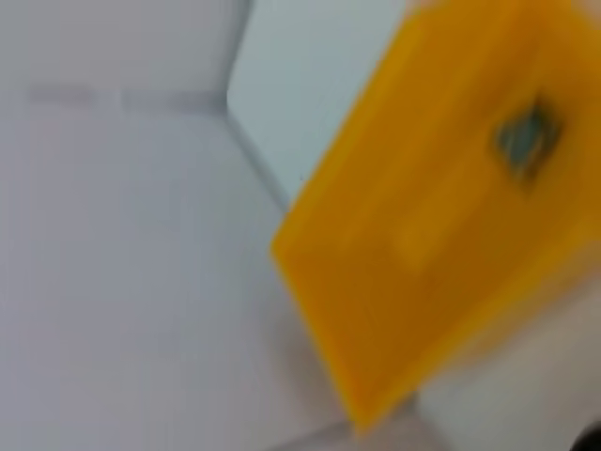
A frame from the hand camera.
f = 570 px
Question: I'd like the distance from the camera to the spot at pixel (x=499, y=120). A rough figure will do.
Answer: About 39 cm from the camera.

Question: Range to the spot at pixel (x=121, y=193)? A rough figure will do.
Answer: 51 cm or so.

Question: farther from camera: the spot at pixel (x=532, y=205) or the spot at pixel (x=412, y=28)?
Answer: The spot at pixel (x=532, y=205) lies farther out.

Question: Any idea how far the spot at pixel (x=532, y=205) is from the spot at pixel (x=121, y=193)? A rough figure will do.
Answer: Around 33 cm, point to point.

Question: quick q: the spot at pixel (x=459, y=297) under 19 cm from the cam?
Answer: no

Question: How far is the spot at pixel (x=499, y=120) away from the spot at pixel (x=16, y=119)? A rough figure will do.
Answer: The distance is about 41 cm.

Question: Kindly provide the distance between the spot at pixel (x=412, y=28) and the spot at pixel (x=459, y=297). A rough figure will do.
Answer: Roughly 21 cm.

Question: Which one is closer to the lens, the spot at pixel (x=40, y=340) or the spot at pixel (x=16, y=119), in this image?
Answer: That would be the spot at pixel (x=40, y=340).

